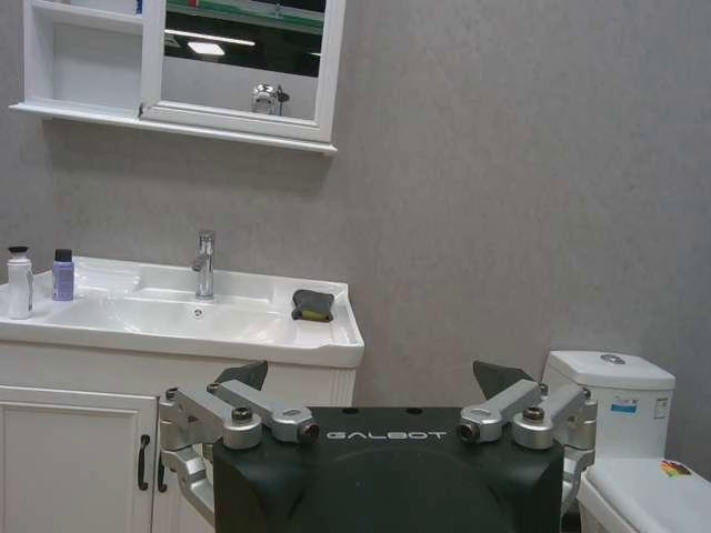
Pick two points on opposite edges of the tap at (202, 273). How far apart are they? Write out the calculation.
Physical size: about 19.3 cm
Endpoints: (201, 299), (204, 230)
Apparent size = sqrt((204 - 201)^2 + (299 - 230)^2) = 69 px
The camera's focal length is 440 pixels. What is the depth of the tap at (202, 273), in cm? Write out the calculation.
Distance from the camera = focal length * physical size / apparent size = 440 * 19.3 / 69 = 123.1 cm
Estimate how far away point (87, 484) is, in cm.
86.5
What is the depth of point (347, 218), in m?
1.27
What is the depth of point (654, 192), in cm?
133.2
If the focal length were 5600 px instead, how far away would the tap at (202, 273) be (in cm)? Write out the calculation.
Distance from the camera = focal length * physical size / apparent size = 5600 * 19.3 / 69 = 1566.4 cm
